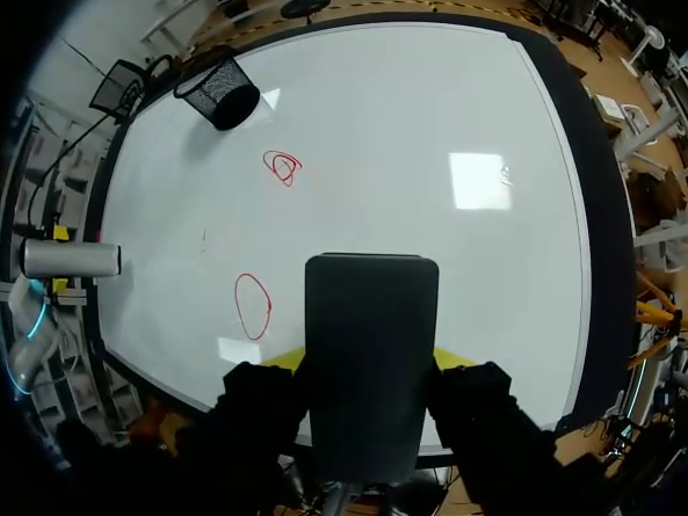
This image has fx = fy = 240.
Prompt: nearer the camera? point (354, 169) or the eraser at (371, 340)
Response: The eraser at (371, 340).

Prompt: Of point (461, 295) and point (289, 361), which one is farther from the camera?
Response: Point (461, 295).

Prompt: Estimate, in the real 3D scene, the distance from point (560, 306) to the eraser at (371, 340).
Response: About 230 mm.

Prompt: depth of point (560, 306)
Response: About 173 mm.

